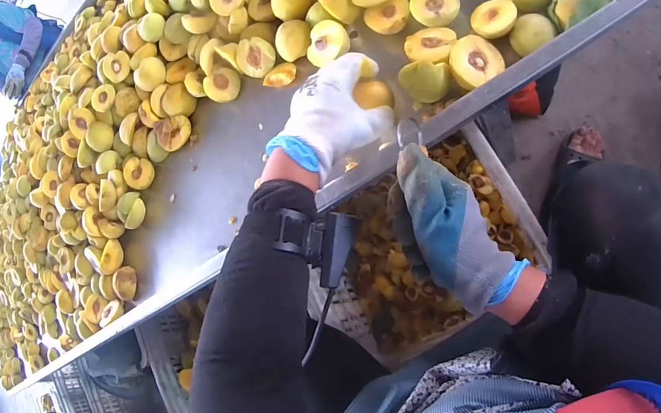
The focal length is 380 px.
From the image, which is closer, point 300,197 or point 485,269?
point 485,269

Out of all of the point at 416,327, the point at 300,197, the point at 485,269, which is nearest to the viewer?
the point at 485,269

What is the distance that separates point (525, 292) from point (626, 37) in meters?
0.785

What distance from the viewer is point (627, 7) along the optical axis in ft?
0.862

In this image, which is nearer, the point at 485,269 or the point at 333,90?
the point at 485,269

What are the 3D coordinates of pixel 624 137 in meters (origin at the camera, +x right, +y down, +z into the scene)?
(0.615, -0.128, 0.623)

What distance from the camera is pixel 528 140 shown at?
2.366ft

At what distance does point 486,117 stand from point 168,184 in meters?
0.526

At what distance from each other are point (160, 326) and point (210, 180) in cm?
47.3

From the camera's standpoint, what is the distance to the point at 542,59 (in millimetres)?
307

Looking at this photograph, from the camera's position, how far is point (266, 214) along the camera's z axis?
31.6cm

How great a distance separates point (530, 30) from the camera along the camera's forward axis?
1.112 feet

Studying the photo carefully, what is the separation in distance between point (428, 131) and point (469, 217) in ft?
0.338

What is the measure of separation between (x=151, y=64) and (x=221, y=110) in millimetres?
170

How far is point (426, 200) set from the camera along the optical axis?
0.283m

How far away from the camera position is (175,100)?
59.8 centimetres

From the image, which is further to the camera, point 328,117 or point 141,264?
point 141,264

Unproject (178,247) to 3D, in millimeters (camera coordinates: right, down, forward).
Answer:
(-242, 70, 576)

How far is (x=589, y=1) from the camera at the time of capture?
30.3cm

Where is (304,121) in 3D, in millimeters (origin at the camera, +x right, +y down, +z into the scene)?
(-26, -80, 360)

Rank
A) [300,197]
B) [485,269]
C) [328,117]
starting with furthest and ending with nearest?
[328,117], [300,197], [485,269]

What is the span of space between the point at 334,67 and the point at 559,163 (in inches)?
19.68

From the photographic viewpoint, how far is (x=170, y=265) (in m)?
0.579
